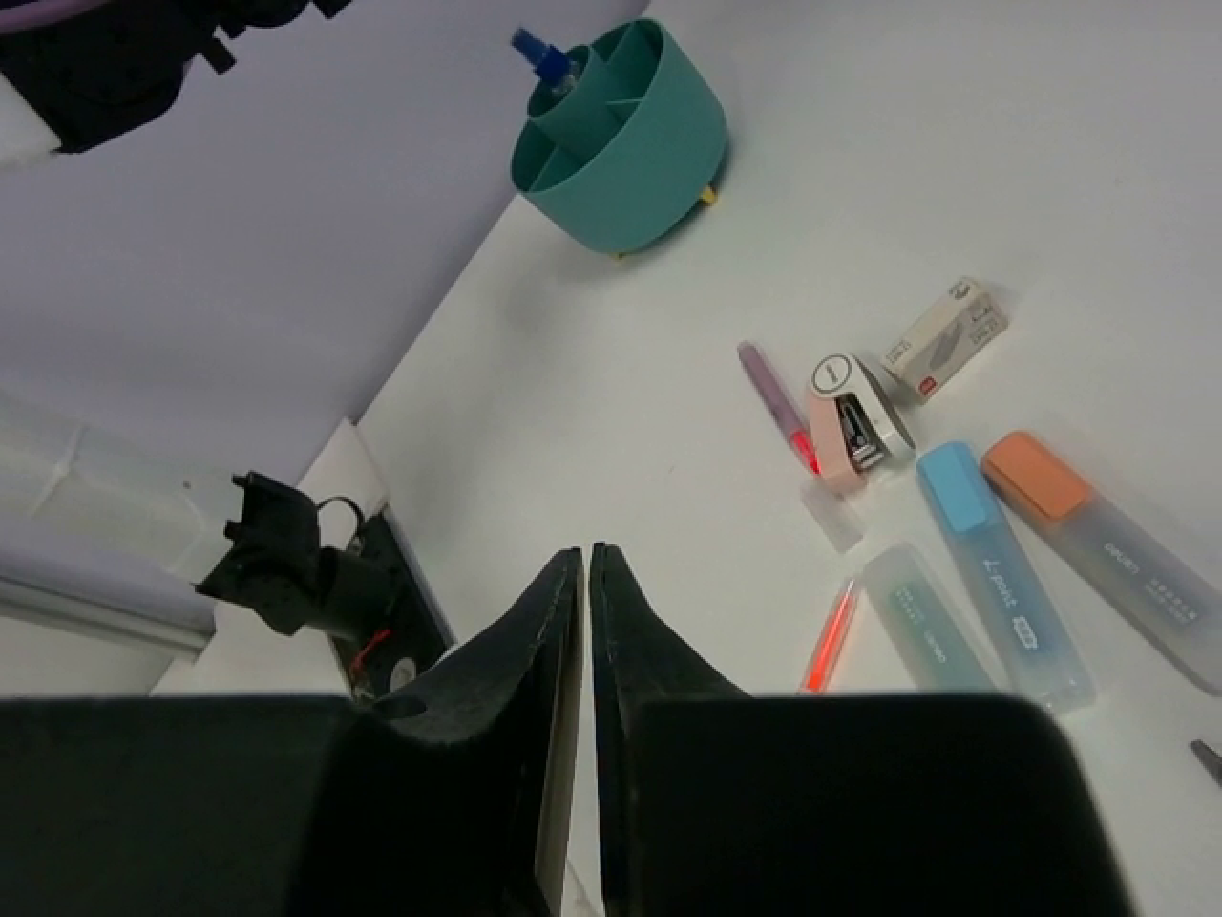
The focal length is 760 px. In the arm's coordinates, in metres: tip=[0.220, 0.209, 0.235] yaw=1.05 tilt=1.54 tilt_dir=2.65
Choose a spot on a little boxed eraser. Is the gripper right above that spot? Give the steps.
Little boxed eraser: pixel (965, 319)
Where the gripper would land: (970, 780)
Offset right in the picture ≈ 0.061 m
Offset up in the picture ≈ 0.178 m
Picture right, in the arm's axes = (cos(yaw), sin(yaw)) = (cos(1.05), sin(1.05)) = (0.498, 0.867)
Picture up, in the arm's axes = (-sin(yaw), cos(yaw)) = (-0.867, 0.498)
Move = offset right × picture right + offset up × picture up = 0.061 × (0.498, 0.867) + 0.178 × (-0.867, 0.498) = (-0.124, 0.142) m
New position = tip + move = (0.220, 0.209) + (-0.124, 0.142) = (0.096, 0.351) m
Length of the move = √((-0.124)² + 0.142²) = 0.189 m
Lined up (within 0.02 m)? 0.189 ≥ 0.02, so no
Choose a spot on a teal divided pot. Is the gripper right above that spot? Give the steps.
Teal divided pot: pixel (617, 157)
Where the gripper would land: (970, 780)
Offset right in the picture ≈ -0.081 m
Offset up in the picture ≈ 0.375 m
Picture right, in the arm's axes = (cos(yaw), sin(yaw)) = (cos(1.05), sin(1.05)) = (0.498, 0.867)
Picture up, in the arm's axes = (-sin(yaw), cos(yaw)) = (-0.867, 0.498)
Move = offset right × picture right + offset up × picture up = -0.081 × (0.498, 0.867) + 0.375 × (-0.867, 0.498) = (-0.365, 0.117) m
New position = tip + move = (0.220, 0.209) + (-0.365, 0.117) = (-0.145, 0.326) m
Length of the move = √((-0.365)² + 0.117²) = 0.383 m
Lined up (within 0.02 m)? 0.383 ≥ 0.02, so no
